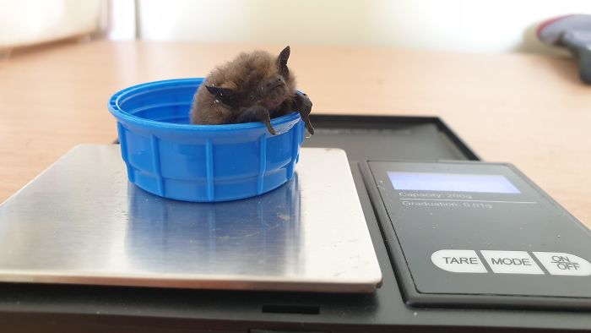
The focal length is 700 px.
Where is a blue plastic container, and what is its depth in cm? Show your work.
Position in the image: (199, 146)
Edges: (118, 126), (292, 170)
Size in the image = sqrt((292 - 118)^2 + (170 - 126)^2) = 179 px
Actual size: about 3.7 cm
Depth = focal length * actual size / size in the image = 700 * 3.7 / 179 = 14.5 cm
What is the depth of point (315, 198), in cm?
15.2
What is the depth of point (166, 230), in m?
0.137
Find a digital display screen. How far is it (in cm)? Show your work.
Position in the image: (452, 182)
Edges: (391, 180), (517, 188)
Size in the image = sqrt((517 - 391)^2 + (188 - 180)^2) = 126 px
Actual size: about 3.0 cm
Depth = focal length * actual size / size in the image = 700 * 3.0 / 126 = 16.7 cm
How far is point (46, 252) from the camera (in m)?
0.128
